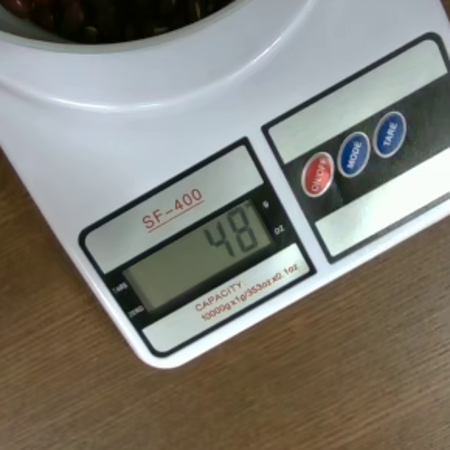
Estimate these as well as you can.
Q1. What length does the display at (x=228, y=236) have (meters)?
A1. 0.052

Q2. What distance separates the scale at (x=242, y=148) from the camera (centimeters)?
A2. 17.2

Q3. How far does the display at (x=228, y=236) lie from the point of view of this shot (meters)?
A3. 0.180

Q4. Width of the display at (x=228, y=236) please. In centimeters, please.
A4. 1.7

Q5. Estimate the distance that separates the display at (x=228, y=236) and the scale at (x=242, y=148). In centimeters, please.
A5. 3.1

